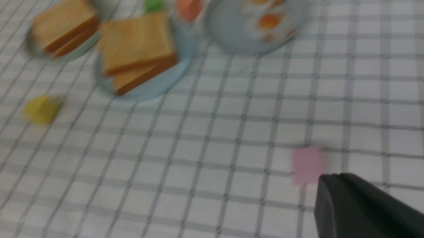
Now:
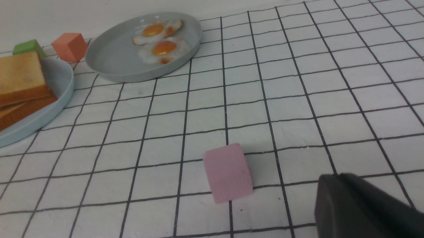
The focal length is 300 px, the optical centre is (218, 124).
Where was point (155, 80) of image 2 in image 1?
[259, 57]
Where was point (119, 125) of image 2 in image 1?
[227, 96]
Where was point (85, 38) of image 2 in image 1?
out of view
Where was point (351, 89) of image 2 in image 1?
out of view
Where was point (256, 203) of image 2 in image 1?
hidden
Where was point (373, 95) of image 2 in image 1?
out of view
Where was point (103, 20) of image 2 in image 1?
out of view
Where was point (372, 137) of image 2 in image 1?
out of view
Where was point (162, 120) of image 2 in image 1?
[262, 98]
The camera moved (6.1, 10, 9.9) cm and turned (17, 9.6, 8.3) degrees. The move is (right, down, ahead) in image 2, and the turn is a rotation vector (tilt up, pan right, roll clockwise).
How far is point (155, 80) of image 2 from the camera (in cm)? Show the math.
Match in image 1: (259, 57)
Lens distortion: small
Without the rotation = (259, 57) rotated by (-17, -9.6, -8.3) degrees = (205, 146)
Shift in y = 146 − 80 = 66 px
Pixels from centre = 146 − 124 = 22 px
Depth = (focal length × move down − pixels from centre × move ahead) ÷ shift = (300 × 10 − 22 × 9.9) ÷ 66 = (3000 − 217.8) ÷ 66 = 2782.2 ÷ 66 = 42.2 cm
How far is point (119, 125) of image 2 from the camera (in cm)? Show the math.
Match in image 1: (227, 96)
Lens distortion: small
Without the rotation = (227, 96) rotated by (-17, -9.6, -8.3) degrees = (178, 189)
Shift in y = 189 − 125 = 64 px
Pixels from centre = 189 − 124 = 65 px
Depth = (focal length × move down − pixels from centre × move ahead) ÷ shift = (300 × 10 − 65 × 9.9) ÷ 64 = (3000 − 643.5) ÷ 64 = 2356.5 ÷ 64 = 36.8 cm
